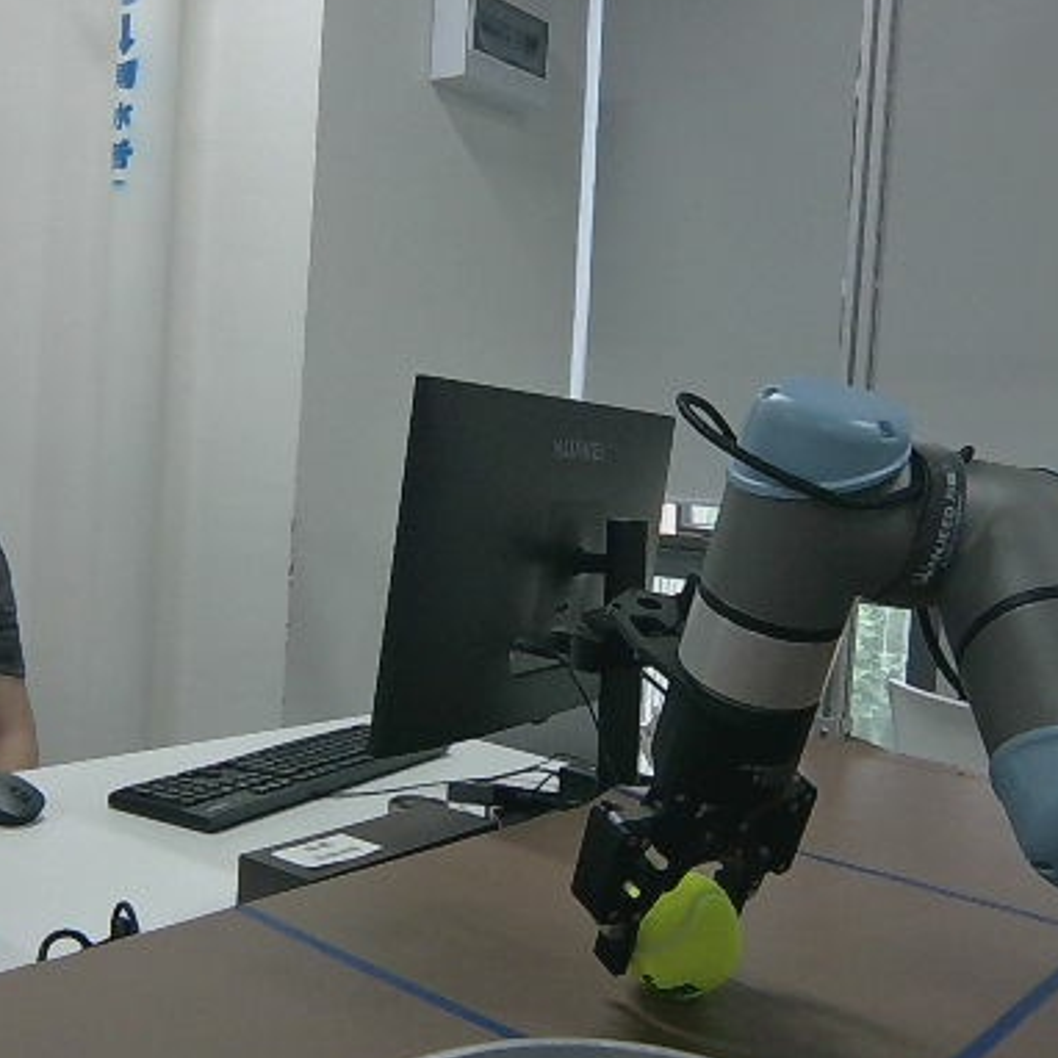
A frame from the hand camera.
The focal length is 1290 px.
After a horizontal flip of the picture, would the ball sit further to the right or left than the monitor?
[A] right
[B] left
B
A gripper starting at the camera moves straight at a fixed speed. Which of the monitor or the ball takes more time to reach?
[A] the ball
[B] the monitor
B
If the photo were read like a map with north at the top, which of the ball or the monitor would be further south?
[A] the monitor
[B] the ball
B
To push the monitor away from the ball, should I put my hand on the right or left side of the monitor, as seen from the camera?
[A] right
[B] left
A
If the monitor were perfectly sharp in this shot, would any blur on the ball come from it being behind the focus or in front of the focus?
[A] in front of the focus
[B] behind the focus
A
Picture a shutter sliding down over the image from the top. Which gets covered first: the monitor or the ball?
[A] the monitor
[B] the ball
A
